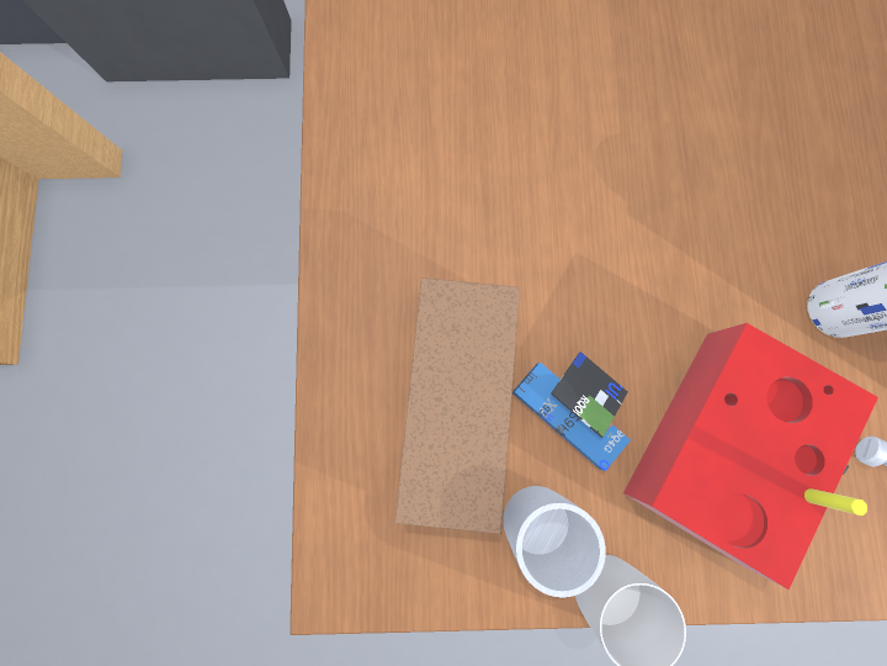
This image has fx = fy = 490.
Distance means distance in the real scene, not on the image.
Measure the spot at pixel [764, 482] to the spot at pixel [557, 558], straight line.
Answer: 8 inches
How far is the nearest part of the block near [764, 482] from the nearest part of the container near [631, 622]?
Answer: 2 inches
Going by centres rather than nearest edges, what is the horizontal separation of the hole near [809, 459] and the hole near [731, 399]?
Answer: 4 inches
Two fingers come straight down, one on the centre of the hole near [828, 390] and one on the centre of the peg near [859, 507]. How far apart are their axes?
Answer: 4 inches
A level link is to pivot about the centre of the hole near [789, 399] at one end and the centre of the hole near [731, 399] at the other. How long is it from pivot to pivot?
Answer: 2 inches
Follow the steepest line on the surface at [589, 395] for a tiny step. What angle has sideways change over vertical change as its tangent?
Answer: 60 degrees
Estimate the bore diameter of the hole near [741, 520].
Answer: 2 inches
